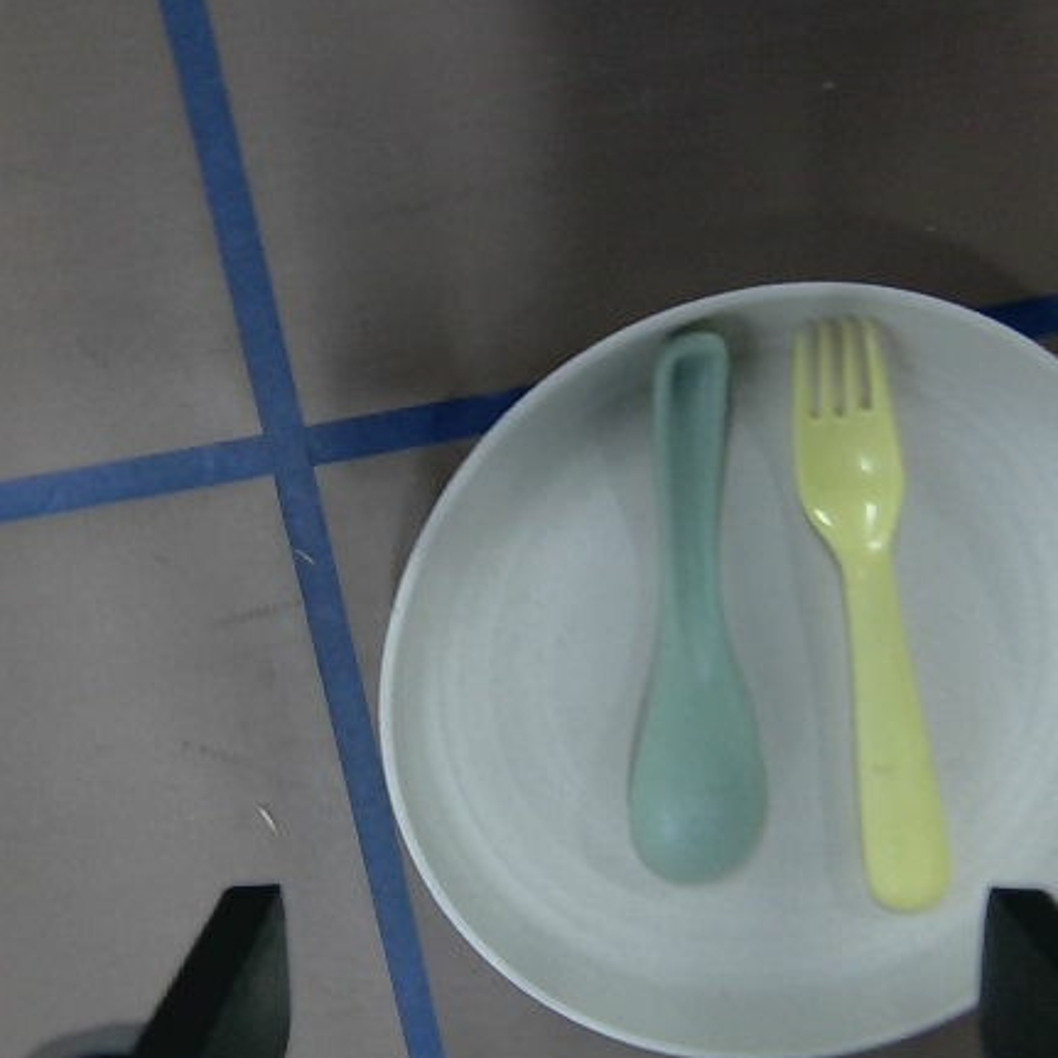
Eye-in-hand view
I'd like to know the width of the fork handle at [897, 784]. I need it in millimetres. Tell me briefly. The fork handle at [897, 784] measures 15 mm across.
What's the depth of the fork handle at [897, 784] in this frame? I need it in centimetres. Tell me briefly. The fork handle at [897, 784] sits 26.1 cm from the camera.
